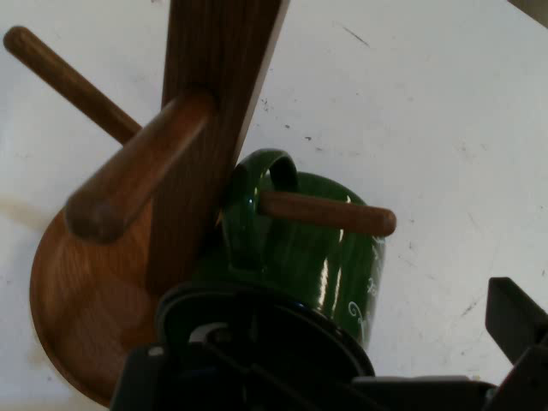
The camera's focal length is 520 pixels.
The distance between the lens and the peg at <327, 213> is 0.162 meters.
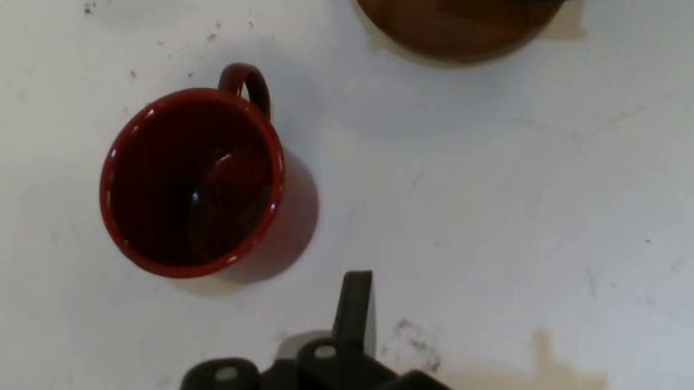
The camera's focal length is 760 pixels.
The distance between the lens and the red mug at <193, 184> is 0.480 meters.
